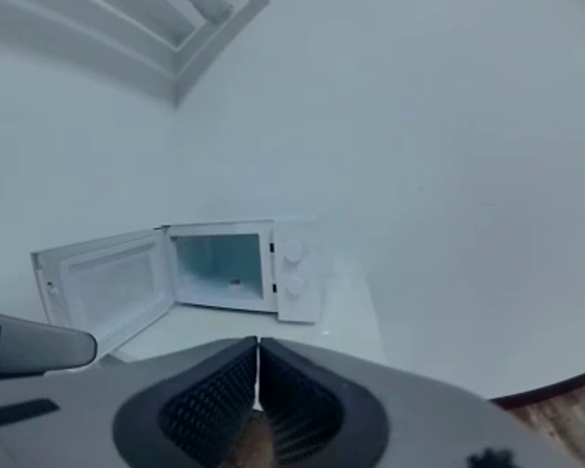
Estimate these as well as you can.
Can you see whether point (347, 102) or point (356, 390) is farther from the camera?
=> Point (347, 102) is more distant.
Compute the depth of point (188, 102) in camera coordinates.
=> That's 87.9 centimeters.
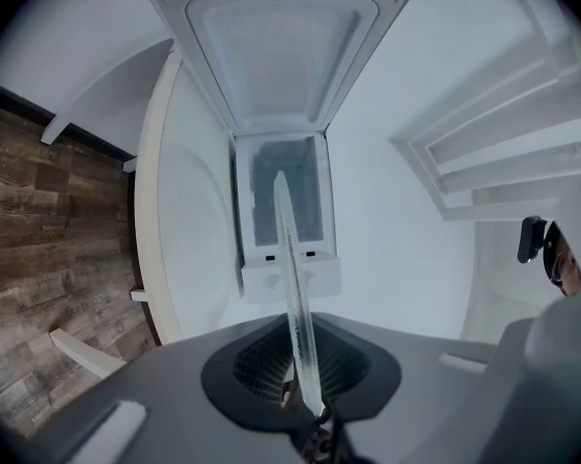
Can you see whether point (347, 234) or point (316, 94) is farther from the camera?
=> Point (347, 234) is more distant.
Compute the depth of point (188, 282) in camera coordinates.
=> That's 17.7 centimeters.
